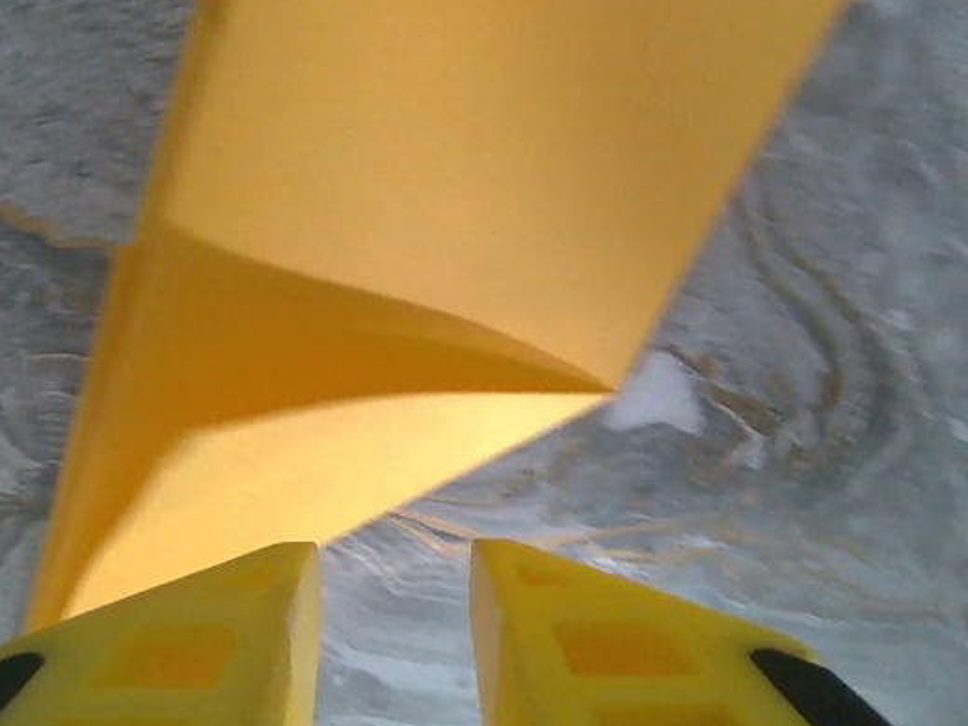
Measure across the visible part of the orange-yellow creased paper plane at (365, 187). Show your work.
Physical size: about 10.2 cm
Edge pixels: (179, 76), (637, 350)
Size in the image = sqrt((637 - 179)^2 + (350 - 76)^2) = 534 px
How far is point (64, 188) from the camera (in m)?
0.126
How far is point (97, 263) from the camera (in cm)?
12.9
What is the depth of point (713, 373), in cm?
15.2
